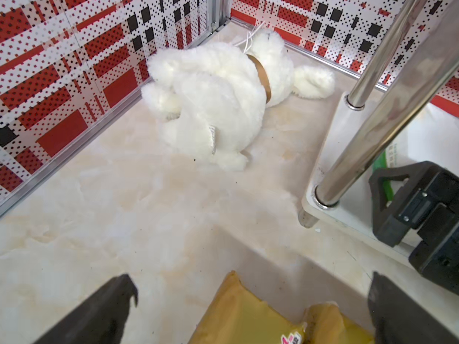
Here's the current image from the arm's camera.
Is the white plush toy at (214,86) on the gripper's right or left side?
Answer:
left
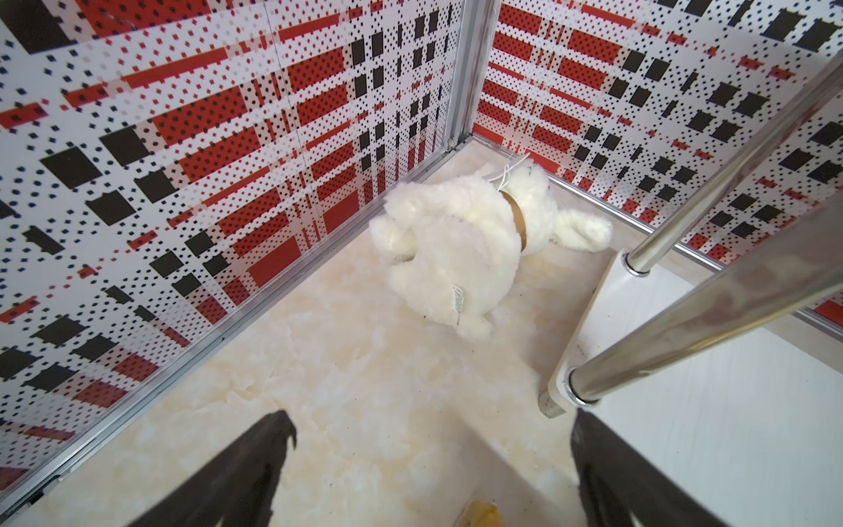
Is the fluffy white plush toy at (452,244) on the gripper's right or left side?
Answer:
right
